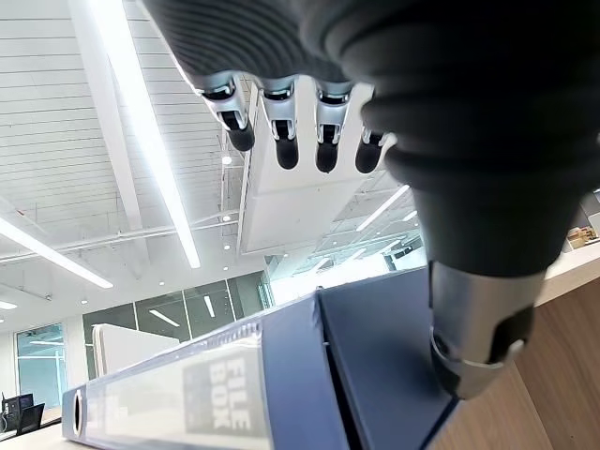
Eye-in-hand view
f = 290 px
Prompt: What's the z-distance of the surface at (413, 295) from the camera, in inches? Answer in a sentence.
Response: Measured from the camera, the surface at (413, 295) is 3.7 in away.

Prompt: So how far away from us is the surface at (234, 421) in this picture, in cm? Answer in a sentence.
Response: Relative to the camera, the surface at (234, 421) sits at a depth of 8.7 cm.

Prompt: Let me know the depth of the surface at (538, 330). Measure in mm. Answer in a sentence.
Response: Relative to the camera, the surface at (538, 330) sits at a depth of 581 mm.

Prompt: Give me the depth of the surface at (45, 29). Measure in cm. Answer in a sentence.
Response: Looking through the camera, the surface at (45, 29) is about 155.2 cm away.

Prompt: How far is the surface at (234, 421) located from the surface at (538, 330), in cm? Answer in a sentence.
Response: Measured point to point, the surface at (234, 421) and the surface at (538, 330) are 70.0 cm apart.

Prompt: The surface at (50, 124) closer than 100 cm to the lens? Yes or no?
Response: no

